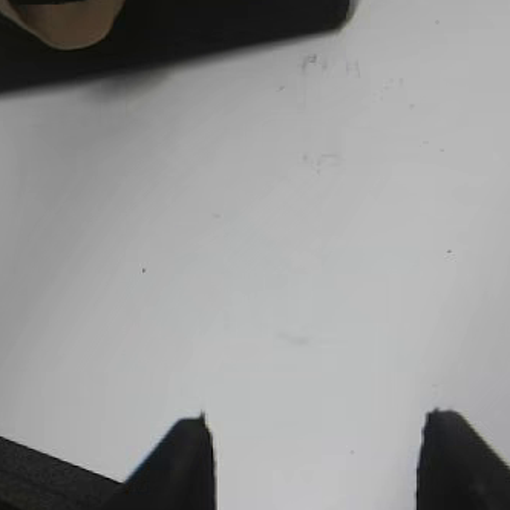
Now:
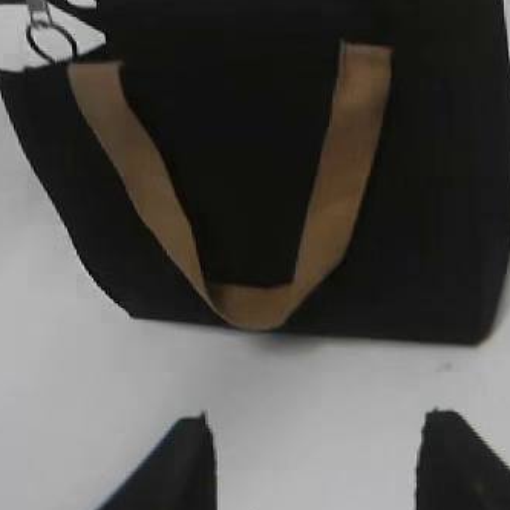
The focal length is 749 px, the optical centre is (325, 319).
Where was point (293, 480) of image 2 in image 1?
[171, 214]
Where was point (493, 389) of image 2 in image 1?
[365, 66]
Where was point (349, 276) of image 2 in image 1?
out of view
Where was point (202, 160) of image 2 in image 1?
out of view
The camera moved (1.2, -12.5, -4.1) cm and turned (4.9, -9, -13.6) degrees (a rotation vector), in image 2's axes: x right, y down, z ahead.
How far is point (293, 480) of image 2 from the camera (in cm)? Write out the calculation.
Same point in image 1: (171, 214)
Lens distortion: small
Corrected for the turn = (171, 214) rotated by (-4.9, 9, 13.6) degrees = (311, 261)
Parallax in y = 261 - 480 = -219 px
Pixels from centre = 261 - 319 = -58 px
Depth = (focal length · move down - pixels from centre · move ahead) / parallax = (749 · (-12.5) - (-58) · (-4.1)) / (-219) = (-9362.5 - 237.8) / (-219) = -9600.3 / (-219) = 43.8 cm
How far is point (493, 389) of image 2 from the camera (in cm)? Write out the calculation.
Same point in image 1: (365, 66)
Lens distortion: small
Corrected for the turn = (365, 66) rotated by (-4.9, 9, 13.6) degrees = (533, 160)
Parallax in y = 160 - 389 = -229 px
Pixels from centre = 160 - 319 = -159 px
Depth = (focal length · move down - pixels from centre · move ahead) / parallax = (749 · (-12.5) - (-159) · (-4.1)) / (-229) = (-9362.5 - 651.9) / (-229) = -10014.4 / (-229) = 43.7 cm
